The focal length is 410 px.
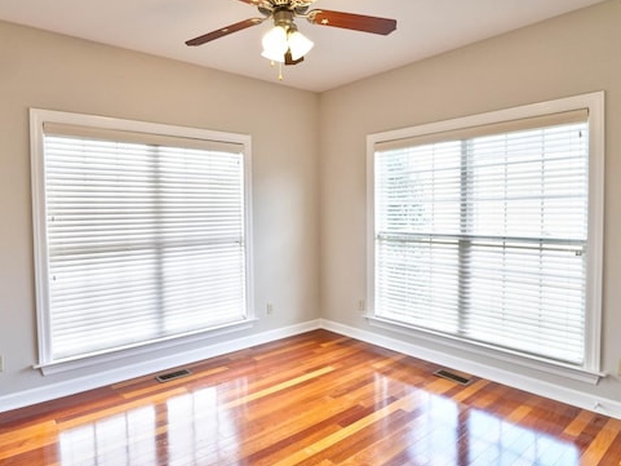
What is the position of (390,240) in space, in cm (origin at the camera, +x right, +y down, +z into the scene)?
(75, 7, 405)

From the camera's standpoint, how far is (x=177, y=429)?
2.51 metres

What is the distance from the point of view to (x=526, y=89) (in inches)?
122

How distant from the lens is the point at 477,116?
3.35 meters

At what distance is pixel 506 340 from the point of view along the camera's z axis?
3.32 meters

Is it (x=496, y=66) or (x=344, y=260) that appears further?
(x=344, y=260)

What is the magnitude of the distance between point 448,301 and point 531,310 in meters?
0.63

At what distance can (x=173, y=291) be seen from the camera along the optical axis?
3453 millimetres

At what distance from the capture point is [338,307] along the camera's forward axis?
14.9 feet

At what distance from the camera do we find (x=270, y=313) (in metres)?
4.21

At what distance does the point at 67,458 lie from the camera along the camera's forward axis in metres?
2.17

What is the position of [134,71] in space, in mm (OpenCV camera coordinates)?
(-1402, -1287, 3121)

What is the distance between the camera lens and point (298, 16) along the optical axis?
2.22m

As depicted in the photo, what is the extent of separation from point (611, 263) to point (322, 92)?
9.82 ft

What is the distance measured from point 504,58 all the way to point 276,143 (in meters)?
2.07

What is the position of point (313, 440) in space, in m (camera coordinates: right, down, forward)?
(0.01, 1.21, 2.46)

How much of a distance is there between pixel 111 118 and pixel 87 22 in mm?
671

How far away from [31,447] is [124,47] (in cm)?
279

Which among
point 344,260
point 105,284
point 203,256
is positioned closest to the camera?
point 105,284

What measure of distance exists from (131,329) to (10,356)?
822 mm

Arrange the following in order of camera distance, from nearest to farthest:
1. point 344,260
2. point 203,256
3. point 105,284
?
1. point 105,284
2. point 203,256
3. point 344,260

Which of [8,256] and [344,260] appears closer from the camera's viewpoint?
[8,256]

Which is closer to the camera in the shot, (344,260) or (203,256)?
(203,256)
